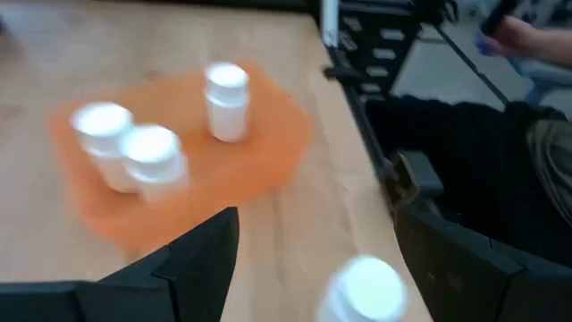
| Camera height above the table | 0.23 meters. |
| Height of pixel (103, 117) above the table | 0.07 meters. |
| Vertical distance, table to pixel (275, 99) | 0.05 meters. |
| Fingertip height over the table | 0.13 meters. |
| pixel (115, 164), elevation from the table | 0.04 meters. |
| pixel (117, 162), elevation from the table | 0.04 meters. |
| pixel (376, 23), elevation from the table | 0.00 meters. |
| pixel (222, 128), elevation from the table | 0.02 meters. |
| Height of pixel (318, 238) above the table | 0.00 meters. |
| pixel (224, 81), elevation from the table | 0.07 meters. |
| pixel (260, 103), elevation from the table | 0.04 meters. |
